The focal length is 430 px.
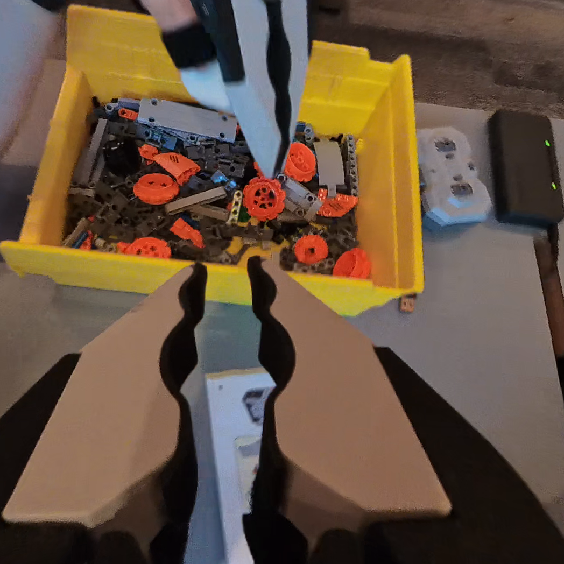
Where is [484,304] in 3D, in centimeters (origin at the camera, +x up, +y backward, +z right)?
(-2.4, -43.0, 18.5)

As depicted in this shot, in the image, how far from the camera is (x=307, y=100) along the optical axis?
415mm

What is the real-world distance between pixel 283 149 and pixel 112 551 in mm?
250

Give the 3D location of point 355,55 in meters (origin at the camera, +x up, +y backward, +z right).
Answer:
(0.184, -0.378, 0.057)

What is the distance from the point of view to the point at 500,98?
1588 millimetres

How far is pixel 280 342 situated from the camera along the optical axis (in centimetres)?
10.1

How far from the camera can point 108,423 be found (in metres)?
0.074

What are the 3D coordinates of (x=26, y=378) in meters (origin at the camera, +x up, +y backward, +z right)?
(-0.079, -0.323, -0.206)

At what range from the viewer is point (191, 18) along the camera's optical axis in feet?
0.756

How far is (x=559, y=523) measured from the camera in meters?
0.366

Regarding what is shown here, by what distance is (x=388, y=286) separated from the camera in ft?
1.123

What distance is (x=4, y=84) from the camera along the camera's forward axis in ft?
0.911

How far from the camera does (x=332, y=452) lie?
7.3 cm
